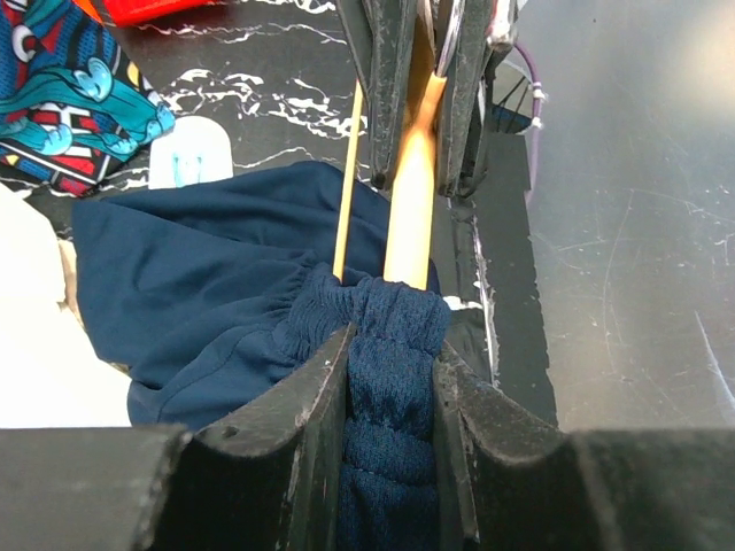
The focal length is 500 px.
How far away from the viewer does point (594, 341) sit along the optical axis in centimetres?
45.4

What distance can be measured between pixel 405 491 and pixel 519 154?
1.518 ft

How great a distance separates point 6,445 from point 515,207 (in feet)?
1.61

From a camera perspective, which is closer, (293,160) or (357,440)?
(357,440)

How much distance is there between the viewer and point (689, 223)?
50.1 cm

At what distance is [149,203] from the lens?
0.43 m

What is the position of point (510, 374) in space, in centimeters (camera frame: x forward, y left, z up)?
(43.7, -12.9, -8.9)

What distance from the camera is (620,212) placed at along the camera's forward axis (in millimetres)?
496

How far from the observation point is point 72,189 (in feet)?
1.47

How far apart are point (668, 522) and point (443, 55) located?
0.379 ft

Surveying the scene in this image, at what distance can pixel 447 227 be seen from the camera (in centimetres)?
47.7

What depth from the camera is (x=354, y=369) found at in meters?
0.11

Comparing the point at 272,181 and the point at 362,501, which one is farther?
the point at 272,181

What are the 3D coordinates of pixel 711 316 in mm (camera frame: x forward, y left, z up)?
(471, -344, -41)

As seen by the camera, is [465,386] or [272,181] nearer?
[465,386]

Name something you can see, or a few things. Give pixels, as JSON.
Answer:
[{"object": "orange-tan hanger", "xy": [415, 195]}]

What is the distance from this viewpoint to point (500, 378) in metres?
0.43

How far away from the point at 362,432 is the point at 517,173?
17.42 inches
